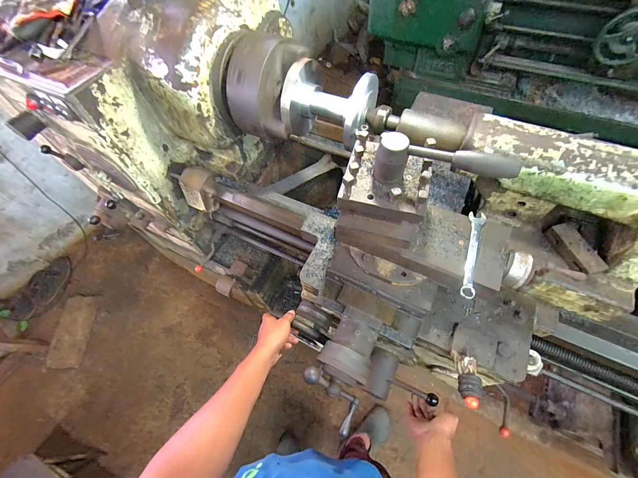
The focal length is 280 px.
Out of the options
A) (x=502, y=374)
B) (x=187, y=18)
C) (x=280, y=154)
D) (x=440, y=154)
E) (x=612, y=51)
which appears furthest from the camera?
(x=612, y=51)

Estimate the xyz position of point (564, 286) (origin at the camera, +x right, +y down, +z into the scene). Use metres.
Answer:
(0.493, 0.095, 0.556)

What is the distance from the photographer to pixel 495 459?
107.6 cm

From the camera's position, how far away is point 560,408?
3.634 ft

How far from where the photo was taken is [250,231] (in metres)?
0.995

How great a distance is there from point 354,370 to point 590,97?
222.5 centimetres

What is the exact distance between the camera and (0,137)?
4.087 feet

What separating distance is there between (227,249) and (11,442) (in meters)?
1.407

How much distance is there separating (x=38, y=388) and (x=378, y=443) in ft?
5.478

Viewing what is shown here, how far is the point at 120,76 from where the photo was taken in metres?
0.604

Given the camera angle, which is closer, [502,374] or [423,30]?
[502,374]

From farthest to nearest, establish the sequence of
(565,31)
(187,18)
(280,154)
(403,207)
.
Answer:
(565,31) > (280,154) > (187,18) > (403,207)

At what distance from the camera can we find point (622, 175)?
44.7 cm

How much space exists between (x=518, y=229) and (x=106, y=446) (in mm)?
1905

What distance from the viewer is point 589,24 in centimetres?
135.0

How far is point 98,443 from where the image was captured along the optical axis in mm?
1316

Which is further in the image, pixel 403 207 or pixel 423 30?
pixel 423 30

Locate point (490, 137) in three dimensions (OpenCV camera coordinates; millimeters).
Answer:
(313, -185, 502)

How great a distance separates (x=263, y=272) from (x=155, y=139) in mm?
632

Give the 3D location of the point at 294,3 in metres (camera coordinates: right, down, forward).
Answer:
(-0.197, -1.856, 2.176)

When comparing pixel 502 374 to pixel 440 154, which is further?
pixel 502 374

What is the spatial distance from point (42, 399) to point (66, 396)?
0.328ft

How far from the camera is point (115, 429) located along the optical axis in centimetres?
133.2
